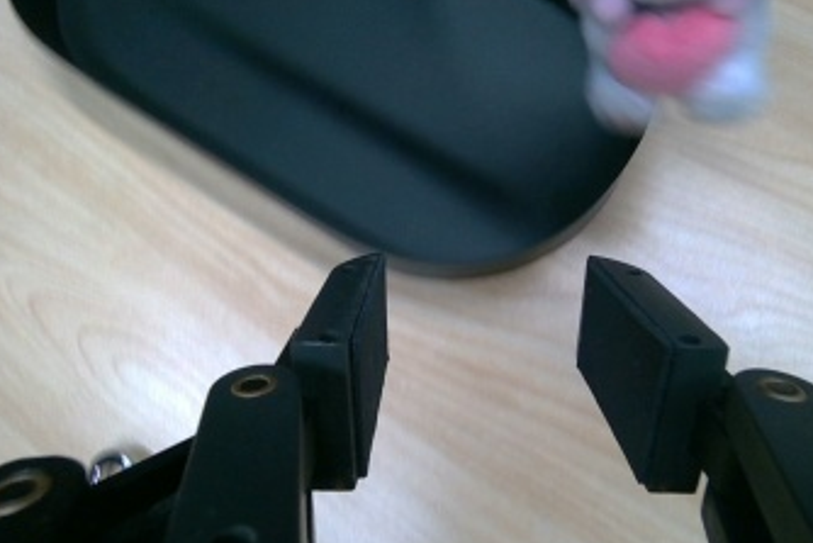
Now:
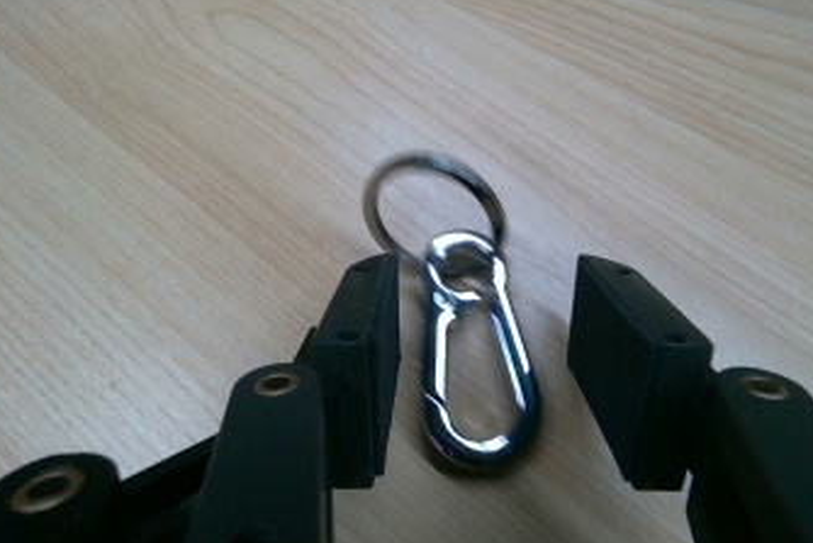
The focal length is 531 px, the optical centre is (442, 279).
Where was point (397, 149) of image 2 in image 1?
hidden
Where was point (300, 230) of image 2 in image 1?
hidden
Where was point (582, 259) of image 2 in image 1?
on the gripper
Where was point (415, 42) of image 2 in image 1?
hidden
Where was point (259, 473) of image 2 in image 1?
on the gripper
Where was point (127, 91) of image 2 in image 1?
[71, 434]
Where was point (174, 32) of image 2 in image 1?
[92, 379]
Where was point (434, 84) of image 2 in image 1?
hidden
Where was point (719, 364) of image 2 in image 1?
on the gripper
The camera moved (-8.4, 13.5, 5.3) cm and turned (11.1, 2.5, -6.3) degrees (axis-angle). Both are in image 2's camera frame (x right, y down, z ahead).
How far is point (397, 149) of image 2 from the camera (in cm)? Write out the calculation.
Same point in image 1: hidden, so can't triangulate
Depth by eye ≈ 13.0 cm
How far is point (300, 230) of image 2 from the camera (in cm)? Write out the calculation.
Same point in image 1: hidden, so can't triangulate
Depth by eye ≈ 12.2 cm
